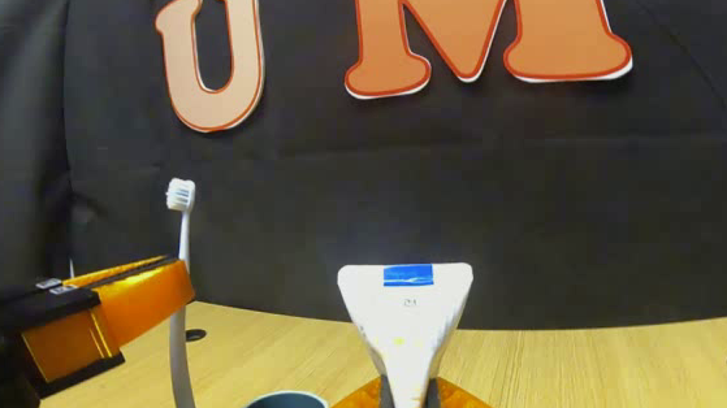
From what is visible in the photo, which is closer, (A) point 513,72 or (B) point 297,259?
(A) point 513,72

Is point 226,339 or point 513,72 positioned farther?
point 226,339

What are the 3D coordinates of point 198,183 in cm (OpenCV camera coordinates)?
(-31.1, -4.2, 73.5)

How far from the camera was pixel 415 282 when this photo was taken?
0.16m

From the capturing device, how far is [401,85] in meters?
0.50

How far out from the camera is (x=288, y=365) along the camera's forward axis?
1.695 feet

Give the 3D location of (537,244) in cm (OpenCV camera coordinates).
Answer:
(21.9, 5.9, 48.8)

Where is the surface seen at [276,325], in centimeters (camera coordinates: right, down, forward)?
(-15.3, 23.5, 67.4)

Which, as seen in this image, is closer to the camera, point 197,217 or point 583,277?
point 583,277

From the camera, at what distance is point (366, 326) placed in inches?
5.75

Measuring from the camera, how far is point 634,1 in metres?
0.34

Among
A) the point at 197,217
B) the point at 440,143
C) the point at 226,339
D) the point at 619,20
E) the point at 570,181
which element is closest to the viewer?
the point at 619,20

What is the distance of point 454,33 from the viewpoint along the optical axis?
44.5 centimetres

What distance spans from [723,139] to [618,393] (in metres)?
0.35

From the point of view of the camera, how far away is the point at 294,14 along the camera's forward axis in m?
0.54

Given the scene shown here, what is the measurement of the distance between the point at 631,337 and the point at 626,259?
0.403 feet

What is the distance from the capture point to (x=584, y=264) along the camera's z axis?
466mm

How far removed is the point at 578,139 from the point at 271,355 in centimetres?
52.1

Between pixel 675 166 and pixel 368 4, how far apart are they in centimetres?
44.5

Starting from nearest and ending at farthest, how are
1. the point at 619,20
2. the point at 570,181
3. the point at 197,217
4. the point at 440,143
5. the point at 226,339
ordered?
the point at 619,20, the point at 570,181, the point at 440,143, the point at 226,339, the point at 197,217

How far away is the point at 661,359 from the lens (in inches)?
14.27

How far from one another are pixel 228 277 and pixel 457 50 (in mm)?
616

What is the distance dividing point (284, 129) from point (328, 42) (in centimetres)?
16.3
